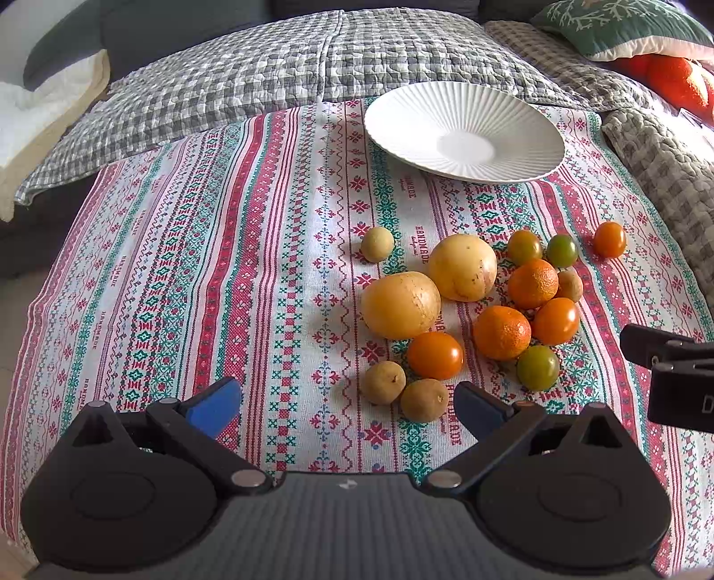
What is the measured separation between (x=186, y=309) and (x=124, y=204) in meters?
0.243

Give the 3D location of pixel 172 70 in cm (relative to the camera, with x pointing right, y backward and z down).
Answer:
(-40.5, -54.8, -54.6)

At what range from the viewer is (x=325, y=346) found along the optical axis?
0.226 meters

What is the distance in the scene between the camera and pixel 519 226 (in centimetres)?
26.0

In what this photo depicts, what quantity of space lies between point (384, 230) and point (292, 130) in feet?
0.723

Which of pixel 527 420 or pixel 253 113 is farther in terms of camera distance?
pixel 253 113

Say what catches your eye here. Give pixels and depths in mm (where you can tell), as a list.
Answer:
- empty white ribbed plate [463, 111]: 332 mm
- white blanket [35, 116]
- patterned cloth [223, 267]: 277 mm

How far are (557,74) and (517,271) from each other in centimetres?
46.3

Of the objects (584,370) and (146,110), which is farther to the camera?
(146,110)

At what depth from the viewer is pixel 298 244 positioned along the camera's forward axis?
26.6 centimetres

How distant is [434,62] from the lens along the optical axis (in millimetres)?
359

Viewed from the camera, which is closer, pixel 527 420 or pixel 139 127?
pixel 527 420

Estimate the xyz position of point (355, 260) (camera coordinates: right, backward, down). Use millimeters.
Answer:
(7, -262, -35)

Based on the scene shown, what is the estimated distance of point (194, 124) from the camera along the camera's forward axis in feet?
1.319

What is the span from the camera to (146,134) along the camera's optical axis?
412 mm

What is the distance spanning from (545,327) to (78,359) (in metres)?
0.406

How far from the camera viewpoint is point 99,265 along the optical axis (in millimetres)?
310

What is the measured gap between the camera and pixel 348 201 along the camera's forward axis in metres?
0.299
